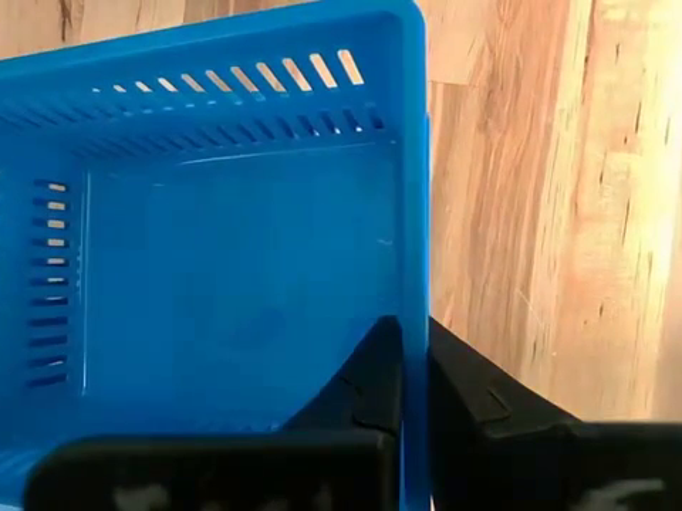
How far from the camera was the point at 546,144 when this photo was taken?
0.648 feet

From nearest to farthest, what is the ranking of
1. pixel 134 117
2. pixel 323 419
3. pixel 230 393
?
pixel 323 419, pixel 134 117, pixel 230 393

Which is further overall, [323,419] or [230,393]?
[230,393]

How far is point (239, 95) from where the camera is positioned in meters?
0.146

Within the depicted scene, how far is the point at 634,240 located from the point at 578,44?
0.090m

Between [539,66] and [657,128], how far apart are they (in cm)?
5.9

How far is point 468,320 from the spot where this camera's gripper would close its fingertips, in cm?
10.0

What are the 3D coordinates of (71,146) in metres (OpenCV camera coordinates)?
(-0.108, -0.044, 0.190)

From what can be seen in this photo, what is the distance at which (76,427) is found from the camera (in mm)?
177

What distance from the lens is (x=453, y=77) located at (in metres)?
0.199

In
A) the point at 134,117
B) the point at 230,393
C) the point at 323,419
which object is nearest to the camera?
the point at 323,419

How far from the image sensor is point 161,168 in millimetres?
199

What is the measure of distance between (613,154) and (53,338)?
0.829 ft

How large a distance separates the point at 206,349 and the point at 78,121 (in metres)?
0.097

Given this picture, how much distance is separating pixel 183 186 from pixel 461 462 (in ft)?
0.543

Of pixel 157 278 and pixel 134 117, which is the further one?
pixel 157 278

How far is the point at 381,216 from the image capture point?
0.171 m

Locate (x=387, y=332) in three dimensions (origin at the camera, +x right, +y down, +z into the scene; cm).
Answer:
(1.0, 1.6, 9.4)

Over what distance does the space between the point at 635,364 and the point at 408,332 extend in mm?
162

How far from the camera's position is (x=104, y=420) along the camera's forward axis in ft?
0.605

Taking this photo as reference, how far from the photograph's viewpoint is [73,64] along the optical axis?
0.129 meters

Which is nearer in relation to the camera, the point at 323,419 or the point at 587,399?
the point at 323,419

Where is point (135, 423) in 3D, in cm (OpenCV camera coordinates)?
(-8.0, 6.6, 18.3)

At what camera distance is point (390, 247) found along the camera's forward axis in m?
0.170

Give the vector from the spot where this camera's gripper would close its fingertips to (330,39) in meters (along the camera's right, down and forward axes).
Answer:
(-0.018, -0.073, 0.006)

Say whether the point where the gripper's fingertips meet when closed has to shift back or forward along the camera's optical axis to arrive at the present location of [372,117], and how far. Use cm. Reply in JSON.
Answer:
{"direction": "forward", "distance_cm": 4.8}

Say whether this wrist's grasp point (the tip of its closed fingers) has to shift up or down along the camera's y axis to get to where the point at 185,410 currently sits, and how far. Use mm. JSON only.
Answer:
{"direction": "down", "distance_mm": 45}
